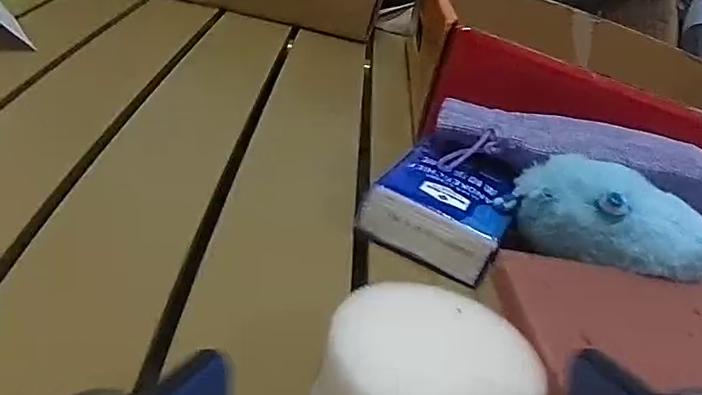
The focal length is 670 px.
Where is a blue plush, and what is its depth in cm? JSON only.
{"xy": [578, 206], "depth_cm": 23.7}
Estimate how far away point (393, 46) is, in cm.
53.2
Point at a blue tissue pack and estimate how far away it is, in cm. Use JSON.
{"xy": [425, 210], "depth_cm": 25.1}
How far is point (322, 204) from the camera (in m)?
0.281
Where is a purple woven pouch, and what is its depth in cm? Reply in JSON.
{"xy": [524, 138], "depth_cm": 27.5}
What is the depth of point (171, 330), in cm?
19.8
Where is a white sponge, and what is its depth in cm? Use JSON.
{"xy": [430, 391], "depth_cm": 15.6}
